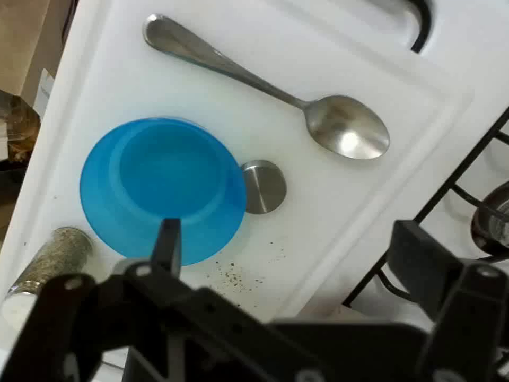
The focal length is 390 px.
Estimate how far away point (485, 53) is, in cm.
30.2
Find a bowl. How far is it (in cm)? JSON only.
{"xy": [161, 171], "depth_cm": 32.0}
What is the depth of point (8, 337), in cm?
41.3
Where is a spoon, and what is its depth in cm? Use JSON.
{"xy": [345, 128], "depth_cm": 27.9}
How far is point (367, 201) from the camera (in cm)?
33.1
